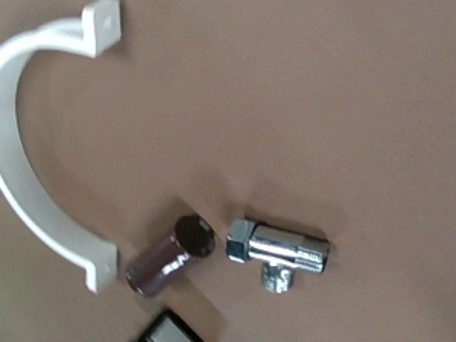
[INFO] the dark cylinder at (167, 253) width, estimated (cm): 2.4
[INFO] more remote of the metal fitting at (278, 248) and the white curved clip at (22, 154): white curved clip
[INFO] the dark cylinder at (167, 253) range from camera (cm): 36.1
